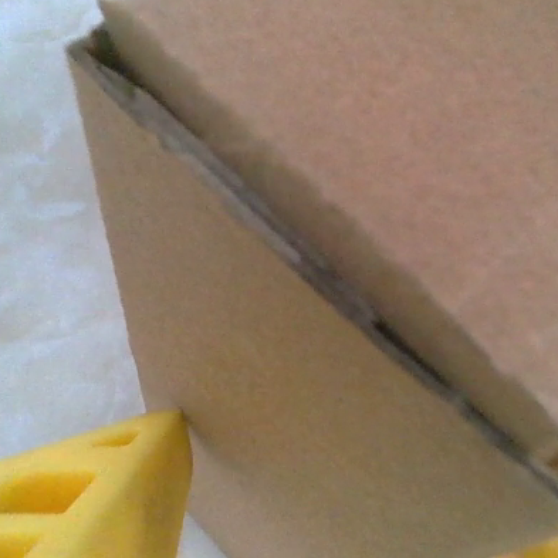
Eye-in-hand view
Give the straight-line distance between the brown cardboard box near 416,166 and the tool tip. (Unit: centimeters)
About 7.0 cm.
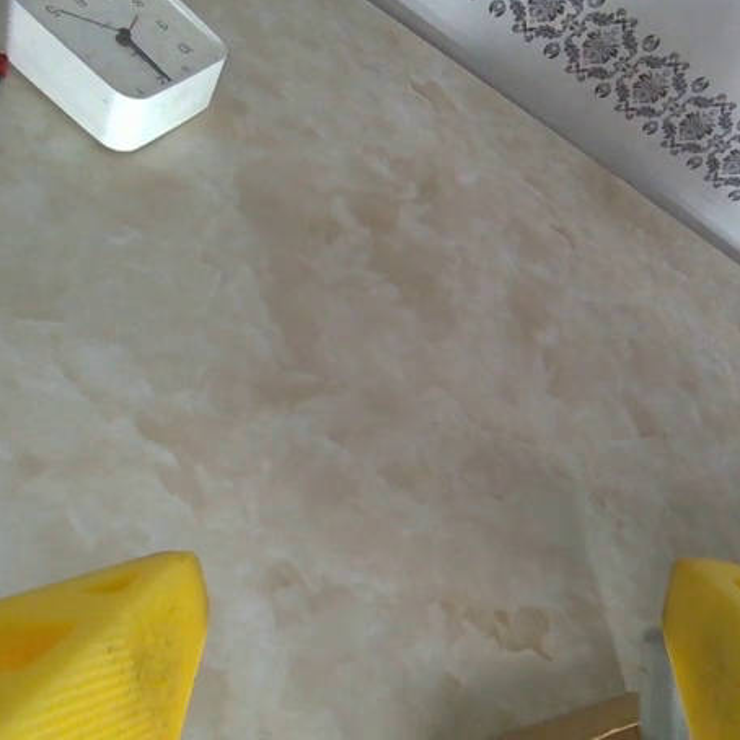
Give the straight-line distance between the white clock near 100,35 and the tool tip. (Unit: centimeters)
About 36.0 cm.
